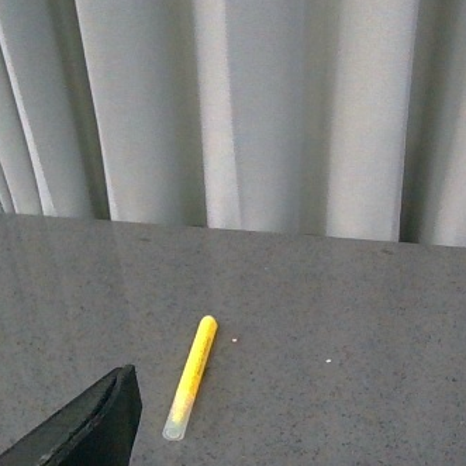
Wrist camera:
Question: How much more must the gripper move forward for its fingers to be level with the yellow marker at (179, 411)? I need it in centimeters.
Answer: 23.0

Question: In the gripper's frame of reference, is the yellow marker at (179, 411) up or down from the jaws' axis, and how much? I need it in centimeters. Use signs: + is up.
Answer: -22.8

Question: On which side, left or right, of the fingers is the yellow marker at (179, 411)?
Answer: left

